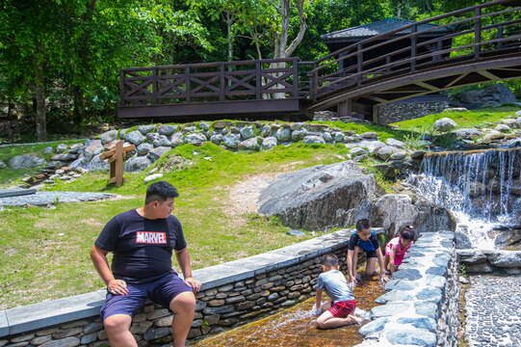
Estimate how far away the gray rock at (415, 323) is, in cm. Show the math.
Endpoints: (397, 318), (436, 329)
True size ≈ 30.3 cm
Apparent size = √((436 − 397)² + (329 − 318)²) = 41 px
Focal length ≈ 430 px
Depth = focal length × true size ÷ apparent size = 430 × 30.3 ÷ 41 = 317.8 cm
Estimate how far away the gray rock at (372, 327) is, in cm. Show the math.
Endpoints: (358, 332), (389, 320)
True size ≈ 24.9 cm
Apparent size = √((389 − 358)² + (332 − 320)²) = 33 px
Depth = focal length × true size ÷ apparent size = 430 × 24.9 ÷ 33 = 324.5 cm
